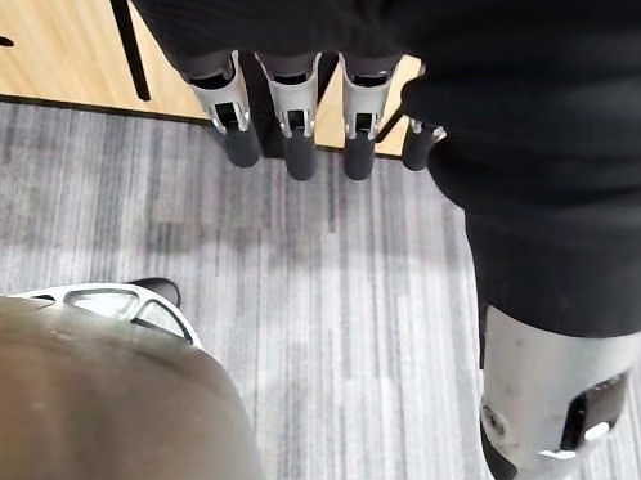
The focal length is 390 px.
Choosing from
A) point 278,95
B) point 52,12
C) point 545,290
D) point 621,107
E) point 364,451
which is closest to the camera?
point 621,107

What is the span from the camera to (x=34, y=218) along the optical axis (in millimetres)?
573

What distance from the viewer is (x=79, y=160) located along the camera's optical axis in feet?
1.983

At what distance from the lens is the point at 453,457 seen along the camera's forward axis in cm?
61.8

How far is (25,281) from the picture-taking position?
55.1 cm

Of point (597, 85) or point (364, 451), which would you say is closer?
point (597, 85)

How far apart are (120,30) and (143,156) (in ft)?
0.691

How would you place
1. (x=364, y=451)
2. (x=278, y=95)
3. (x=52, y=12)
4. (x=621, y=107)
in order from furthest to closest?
(x=364, y=451) → (x=52, y=12) → (x=278, y=95) → (x=621, y=107)

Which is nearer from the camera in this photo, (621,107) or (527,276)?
(621,107)

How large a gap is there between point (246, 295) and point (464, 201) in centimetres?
56.1

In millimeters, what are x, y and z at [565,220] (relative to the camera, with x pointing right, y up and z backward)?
(39, 3, -60)

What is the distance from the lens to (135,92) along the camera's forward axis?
1.786 feet

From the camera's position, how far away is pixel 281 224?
646 millimetres

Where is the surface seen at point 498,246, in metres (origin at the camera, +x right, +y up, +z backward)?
(0.034, -0.001, -0.072)

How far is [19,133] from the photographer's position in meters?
0.597

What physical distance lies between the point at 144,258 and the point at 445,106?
596mm

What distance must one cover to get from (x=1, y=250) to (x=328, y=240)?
0.462m

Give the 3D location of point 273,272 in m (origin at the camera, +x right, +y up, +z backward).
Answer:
(-0.075, -0.053, -0.626)

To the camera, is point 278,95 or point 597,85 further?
point 278,95

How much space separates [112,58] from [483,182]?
21.25 inches

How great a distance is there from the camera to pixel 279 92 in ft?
0.489

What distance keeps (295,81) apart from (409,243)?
574 millimetres

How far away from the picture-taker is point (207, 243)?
2.013ft
